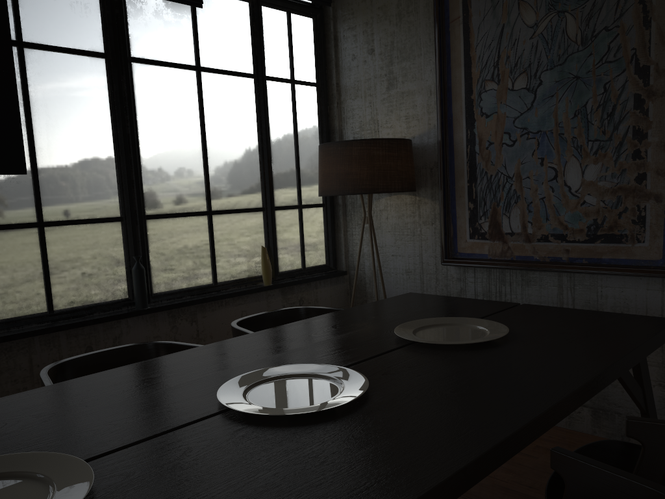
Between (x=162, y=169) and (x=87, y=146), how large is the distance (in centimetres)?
52

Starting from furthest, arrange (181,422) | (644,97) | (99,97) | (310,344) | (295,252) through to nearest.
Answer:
1. (295,252)
2. (99,97)
3. (644,97)
4. (310,344)
5. (181,422)

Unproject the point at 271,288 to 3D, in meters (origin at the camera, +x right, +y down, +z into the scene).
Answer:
(-0.48, 0.16, 4.54)

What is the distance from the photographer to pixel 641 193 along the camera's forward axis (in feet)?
11.2

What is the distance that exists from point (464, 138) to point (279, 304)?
1922 millimetres

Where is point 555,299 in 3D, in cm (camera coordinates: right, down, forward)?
(152, 22, 391)

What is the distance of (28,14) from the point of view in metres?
3.33

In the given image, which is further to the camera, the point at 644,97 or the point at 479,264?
the point at 479,264

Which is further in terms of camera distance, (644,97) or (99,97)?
(99,97)

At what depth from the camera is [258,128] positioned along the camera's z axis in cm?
456

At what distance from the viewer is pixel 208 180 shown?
13.9 feet

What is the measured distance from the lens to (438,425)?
166 centimetres

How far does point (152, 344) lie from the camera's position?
9.54 feet

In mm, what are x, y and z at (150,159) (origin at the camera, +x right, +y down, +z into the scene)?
(-1240, -739, 3919)

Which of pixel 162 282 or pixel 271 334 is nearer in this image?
pixel 271 334

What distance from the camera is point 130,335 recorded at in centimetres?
377

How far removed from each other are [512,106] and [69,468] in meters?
3.46

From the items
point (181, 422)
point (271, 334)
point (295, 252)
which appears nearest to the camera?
point (181, 422)

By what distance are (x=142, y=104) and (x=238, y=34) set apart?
1022 millimetres

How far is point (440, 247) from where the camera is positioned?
4355 mm

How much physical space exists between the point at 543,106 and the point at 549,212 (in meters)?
0.69

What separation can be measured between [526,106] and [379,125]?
1319 mm

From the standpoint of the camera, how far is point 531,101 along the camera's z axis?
379 centimetres
